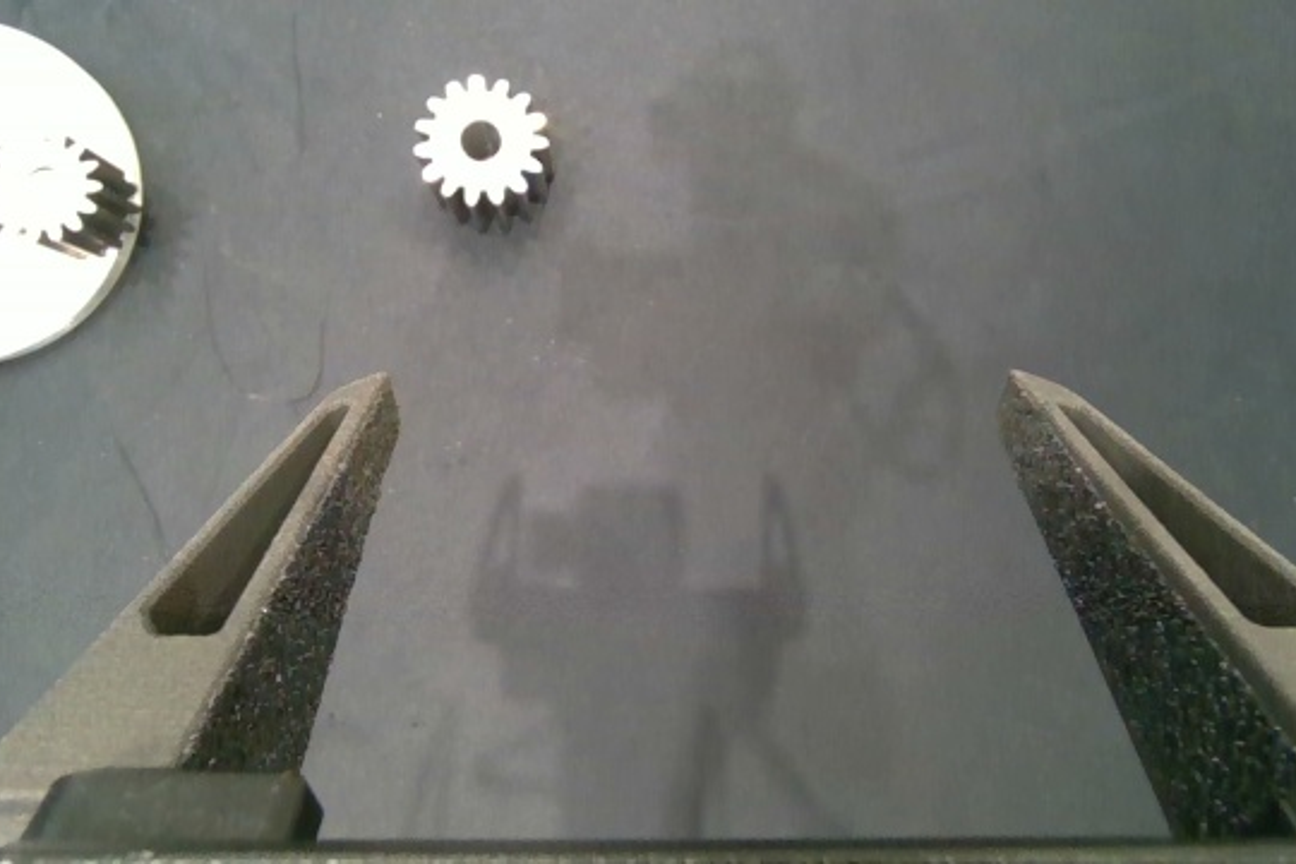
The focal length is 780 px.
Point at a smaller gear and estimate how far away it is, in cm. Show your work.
Pixel: (483, 152)
Edge pixels: (445, 92), (529, 212)
Apparent size = √((529 − 445)² + (212 − 92)²) = 146 px
Physical size ≈ 5.3 cm
Depth = focal length × physical size / apparent size = 780 × 5.3 / 146 = 28.3 cm
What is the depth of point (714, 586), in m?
0.311
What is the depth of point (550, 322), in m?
0.316
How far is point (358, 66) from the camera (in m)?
0.320
